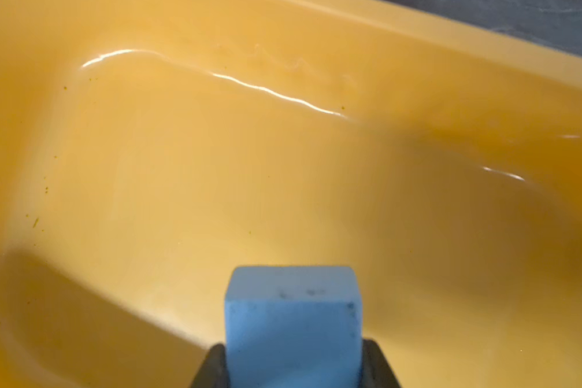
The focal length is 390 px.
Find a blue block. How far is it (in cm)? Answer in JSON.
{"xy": [293, 309], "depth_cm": 7.9}
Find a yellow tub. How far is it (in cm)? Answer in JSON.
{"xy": [123, 114], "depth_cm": 16.1}
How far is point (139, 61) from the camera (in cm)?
16.0
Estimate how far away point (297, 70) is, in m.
0.133
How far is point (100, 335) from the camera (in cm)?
15.6
